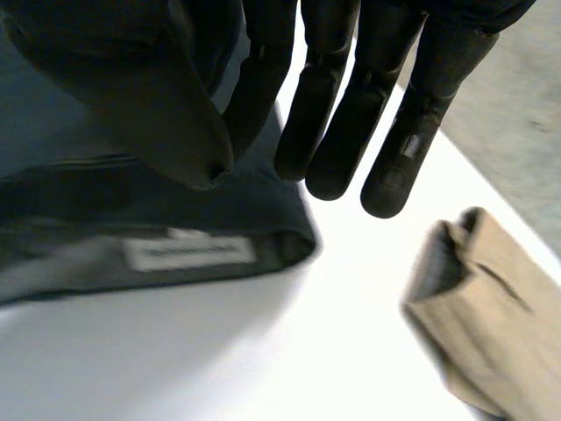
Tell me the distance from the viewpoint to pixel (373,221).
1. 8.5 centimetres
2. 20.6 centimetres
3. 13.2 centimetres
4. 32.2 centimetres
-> 4. 32.2 centimetres
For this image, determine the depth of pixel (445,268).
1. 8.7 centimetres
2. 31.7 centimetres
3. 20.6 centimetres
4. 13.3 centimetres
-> 2. 31.7 centimetres
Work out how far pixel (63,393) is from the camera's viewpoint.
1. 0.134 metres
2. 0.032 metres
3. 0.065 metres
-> 1. 0.134 metres
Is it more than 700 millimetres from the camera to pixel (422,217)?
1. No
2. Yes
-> 1. No
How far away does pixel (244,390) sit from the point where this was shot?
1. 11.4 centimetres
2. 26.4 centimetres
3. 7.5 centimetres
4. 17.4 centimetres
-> 4. 17.4 centimetres
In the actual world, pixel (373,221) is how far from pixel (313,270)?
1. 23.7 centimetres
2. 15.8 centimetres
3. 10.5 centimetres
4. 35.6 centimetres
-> 3. 10.5 centimetres
